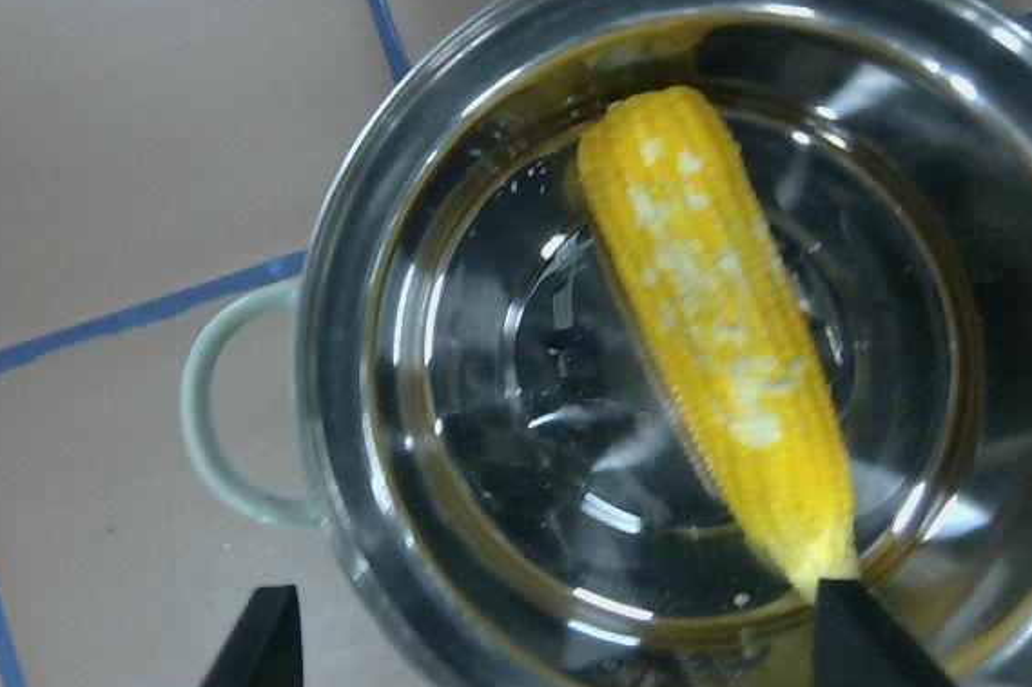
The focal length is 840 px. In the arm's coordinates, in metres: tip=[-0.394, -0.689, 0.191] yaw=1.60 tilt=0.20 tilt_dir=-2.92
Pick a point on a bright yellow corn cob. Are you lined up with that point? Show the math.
Bright yellow corn cob: at (684, 234)
Where the gripper would land: (541, 494)
Offset right in the picture ≈ 0.046 m
Offset up in the picture ≈ 0.085 m
Picture right, in the arm's axes = (cos(yaw), sin(yaw)) = (cos(1.60), sin(1.60)) = (-0.029, 1.000)
Picture up, in the arm's axes = (-sin(yaw), cos(yaw)) = (-1.000, -0.029)
Move = offset right × picture right + offset up × picture up = 0.046 × (-0.029, 1.000) + 0.085 × (-1.000, -0.029) = (-0.086, 0.044) m
Goal = tip + move = (-0.394, -0.689) + (-0.086, 0.044) = (-0.480, -0.645) m
Distance to move = √((-0.086)² + 0.044²) = 0.097 m
Lined up (within 0.02 m)? 0.097 ≥ 0.02, so no
